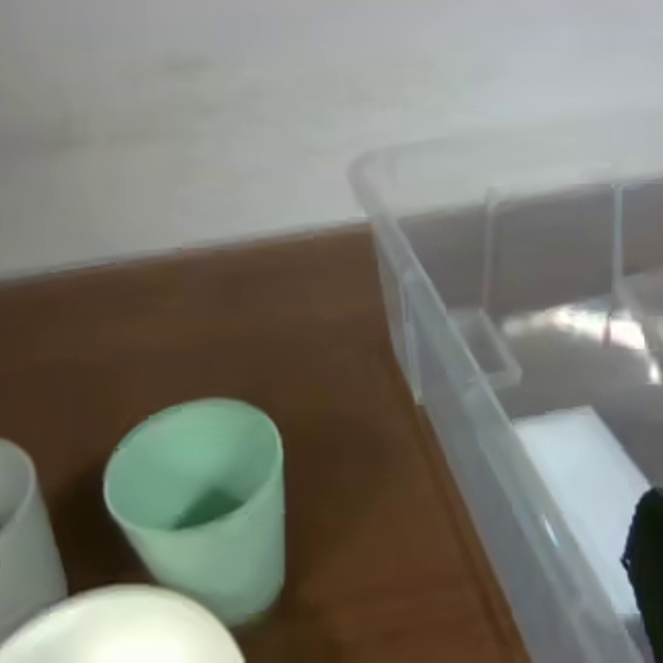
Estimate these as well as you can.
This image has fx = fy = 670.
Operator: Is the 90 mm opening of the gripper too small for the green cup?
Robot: no
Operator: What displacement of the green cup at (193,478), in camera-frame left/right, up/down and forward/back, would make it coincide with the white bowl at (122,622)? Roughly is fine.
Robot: left 21 mm / down 48 mm / back 52 mm
